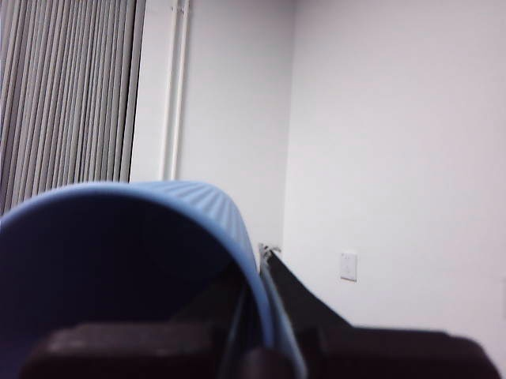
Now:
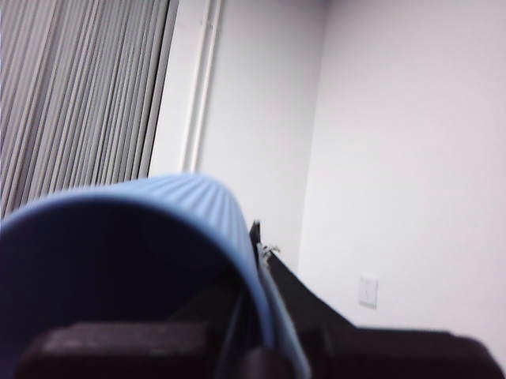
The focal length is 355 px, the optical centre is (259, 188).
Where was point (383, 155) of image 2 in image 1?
[356, 137]
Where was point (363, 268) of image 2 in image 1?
[344, 246]
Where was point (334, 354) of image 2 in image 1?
on the gripper
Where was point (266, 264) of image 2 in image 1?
on the gripper
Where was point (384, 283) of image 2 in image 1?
[364, 257]
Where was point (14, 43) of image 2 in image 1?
out of view
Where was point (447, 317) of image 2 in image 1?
[422, 284]
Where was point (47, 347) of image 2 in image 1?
on the gripper
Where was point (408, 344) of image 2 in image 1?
on the gripper
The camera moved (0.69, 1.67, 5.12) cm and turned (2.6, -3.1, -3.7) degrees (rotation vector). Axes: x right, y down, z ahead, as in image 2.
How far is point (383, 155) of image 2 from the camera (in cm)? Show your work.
Same point in image 1: (356, 137)
Lens distortion: small
Corrected for the turn = (356, 137) rotated by (-2.6, 3.1, 3.7) degrees = (379, 160)
Disparity in y = 160 - 155 = 5 px, too small to triangulate
Depth by eye: about 130.8 cm
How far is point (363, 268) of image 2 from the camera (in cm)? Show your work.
Same point in image 1: (344, 246)
Lens distortion: small
Corrected for the turn = (344, 246) rotated by (-2.6, 3.1, 3.7) degrees = (361, 270)
Disparity in x = 361 - 363 = -2 px, too small to triangulate
Depth by eye: about 131.6 cm
